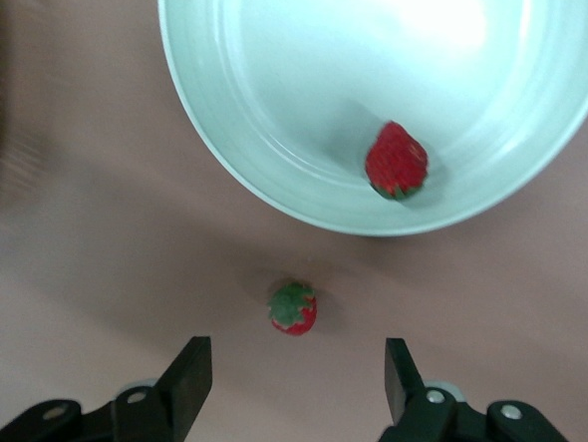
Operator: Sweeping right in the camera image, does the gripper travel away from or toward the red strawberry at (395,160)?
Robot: toward
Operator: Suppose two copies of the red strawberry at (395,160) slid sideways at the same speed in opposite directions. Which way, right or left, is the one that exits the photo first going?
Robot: right
